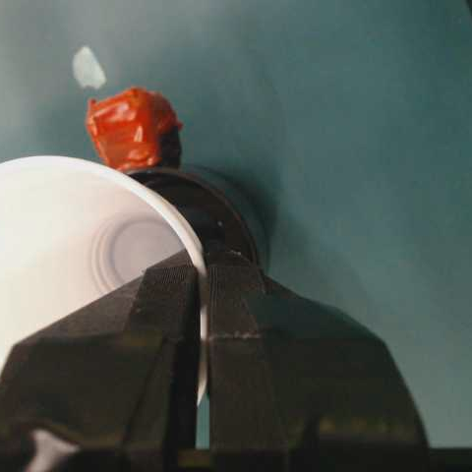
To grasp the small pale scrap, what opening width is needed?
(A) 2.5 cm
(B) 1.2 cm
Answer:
(B)
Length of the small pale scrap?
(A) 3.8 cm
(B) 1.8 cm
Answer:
(B)
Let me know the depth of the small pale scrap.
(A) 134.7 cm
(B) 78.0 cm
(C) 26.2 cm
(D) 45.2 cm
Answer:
(C)
